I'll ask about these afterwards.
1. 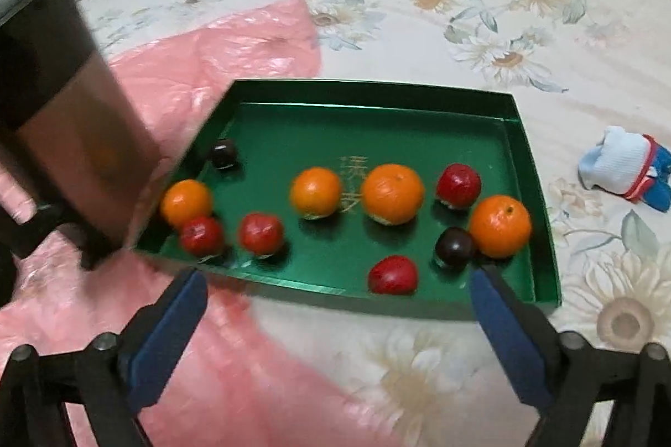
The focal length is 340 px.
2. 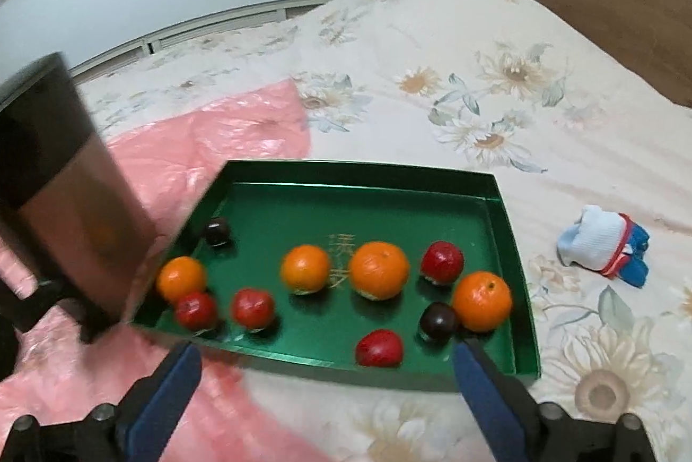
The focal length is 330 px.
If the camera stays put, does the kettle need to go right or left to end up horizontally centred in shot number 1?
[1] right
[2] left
1
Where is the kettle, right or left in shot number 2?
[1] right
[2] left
2
